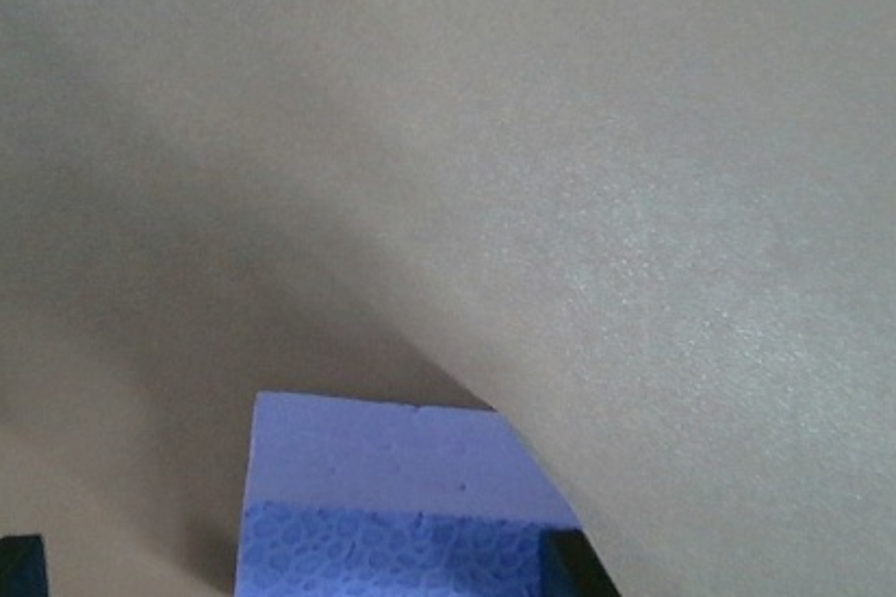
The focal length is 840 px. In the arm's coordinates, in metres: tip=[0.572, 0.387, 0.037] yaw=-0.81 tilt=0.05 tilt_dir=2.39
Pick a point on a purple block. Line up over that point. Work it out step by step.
Purple block: pixel (400, 580)
Going straight down, the gripper lands at: (294, 541)
Gap right in the image ≈ 0.020 m
Gap up in the image ≈ 0.002 m
Image right, in the arm's axes = (cos(yaw), sin(yaw)) = (cos(-0.81), sin(-0.81)) = (0.689, -0.724)
Image up, in the arm's axes = (-sin(yaw), cos(yaw)) = (0.724, 0.689)
Move = gap right × image right + gap up × image up = 0.020 × (0.689, -0.724) + 0.002 × (0.724, 0.689) = (0.015, -0.013) m
New position = tip + move = (0.572, 0.387) + (0.015, -0.013) = (0.587, 0.374) m
Distance to move = √(0.015² + (-0.013)²) = 0.01985 m
Lined up before the move (within 0.02 m)? 0.01985 < 0.02, so yes
